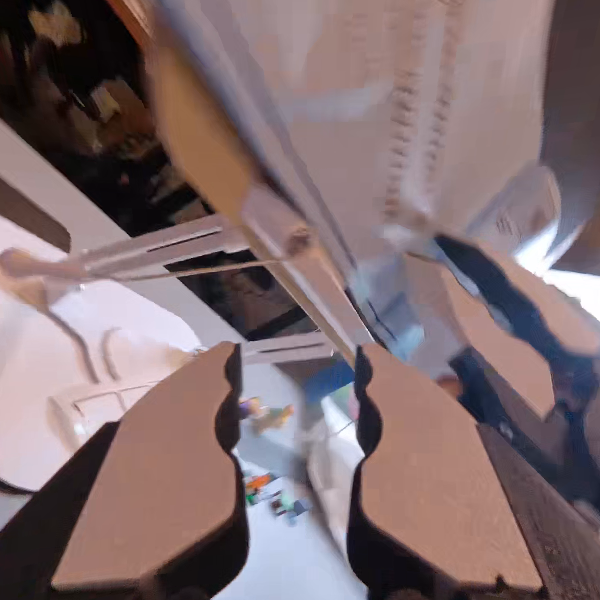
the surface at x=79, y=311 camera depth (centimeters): 27.4
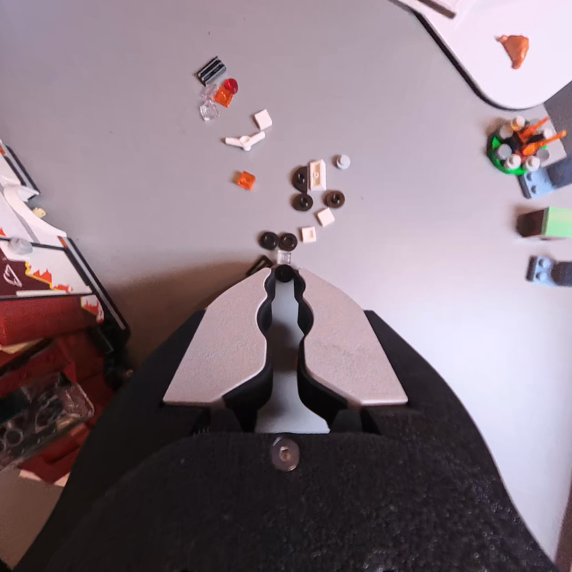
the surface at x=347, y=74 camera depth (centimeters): 14.6
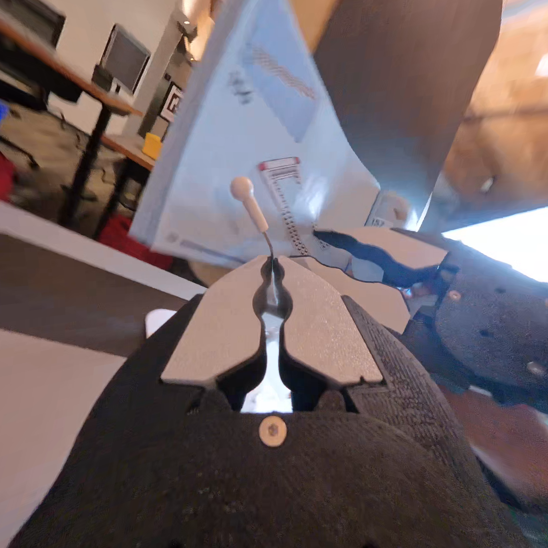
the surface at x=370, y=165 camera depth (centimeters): 21.7
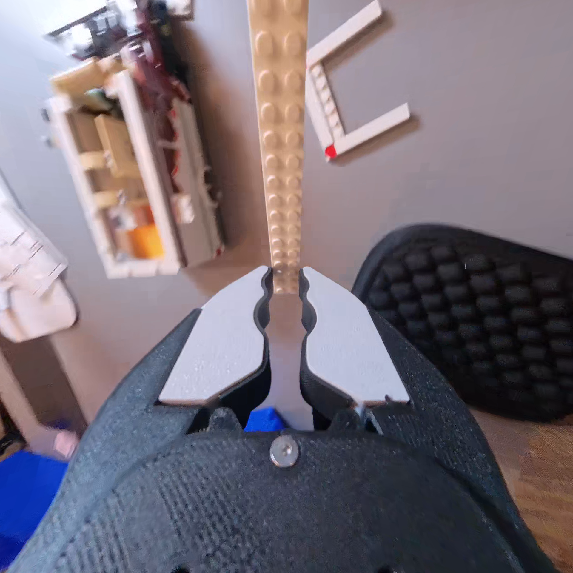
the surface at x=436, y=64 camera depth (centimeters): 14.7
